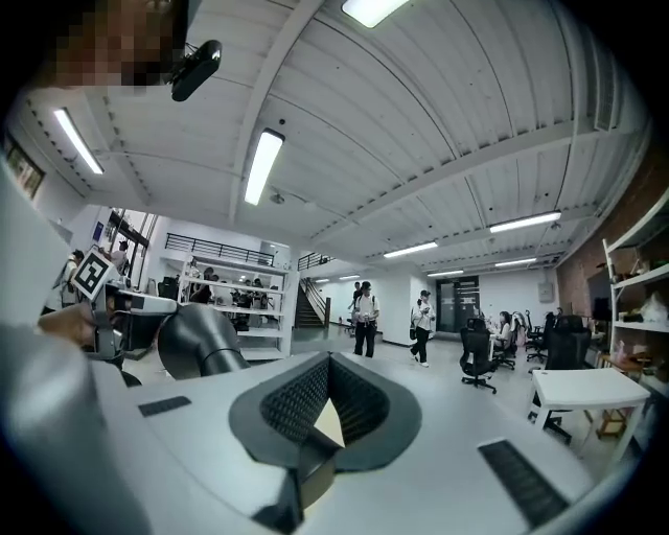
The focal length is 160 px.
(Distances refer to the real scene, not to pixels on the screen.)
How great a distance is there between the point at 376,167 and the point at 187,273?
3339 millimetres

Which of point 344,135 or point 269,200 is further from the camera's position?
point 269,200

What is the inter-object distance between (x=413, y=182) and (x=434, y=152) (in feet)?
1.619

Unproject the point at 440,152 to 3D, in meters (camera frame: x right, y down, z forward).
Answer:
(1.210, -1.354, 1.299)

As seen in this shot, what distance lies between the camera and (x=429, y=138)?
118.3cm

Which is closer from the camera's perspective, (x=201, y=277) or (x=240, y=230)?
(x=201, y=277)

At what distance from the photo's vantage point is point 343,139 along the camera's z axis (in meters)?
1.381

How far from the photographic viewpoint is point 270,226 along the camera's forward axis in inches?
139.01

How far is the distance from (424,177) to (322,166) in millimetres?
1309

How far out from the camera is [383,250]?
176.85 inches

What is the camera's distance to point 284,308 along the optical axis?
132.77 inches

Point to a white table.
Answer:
[580, 390]

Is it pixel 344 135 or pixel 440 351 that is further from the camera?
pixel 440 351

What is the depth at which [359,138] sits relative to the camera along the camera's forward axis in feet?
4.425

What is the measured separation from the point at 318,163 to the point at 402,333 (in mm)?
5223

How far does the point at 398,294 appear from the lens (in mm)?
5126

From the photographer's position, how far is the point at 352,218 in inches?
108.21

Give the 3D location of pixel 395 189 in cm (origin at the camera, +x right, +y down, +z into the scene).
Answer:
(91.3, -120.3, 202.2)
